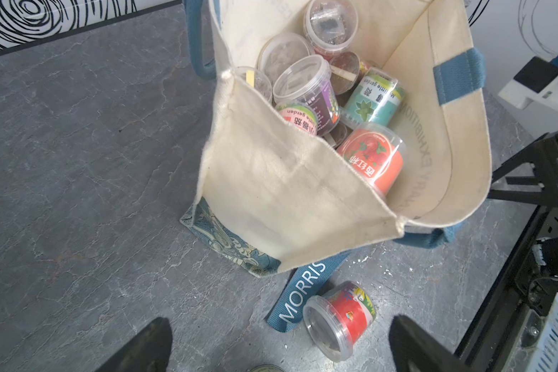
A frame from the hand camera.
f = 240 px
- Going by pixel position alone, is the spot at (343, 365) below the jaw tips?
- Yes.
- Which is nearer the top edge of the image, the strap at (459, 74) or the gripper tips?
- The strap at (459, 74) is closer to the top edge than the gripper tips.
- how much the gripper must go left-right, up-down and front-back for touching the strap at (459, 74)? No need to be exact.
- Roughly 17cm right, 8cm up and 19cm forward.
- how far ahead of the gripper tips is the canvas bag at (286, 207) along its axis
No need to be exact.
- Close to 8cm.
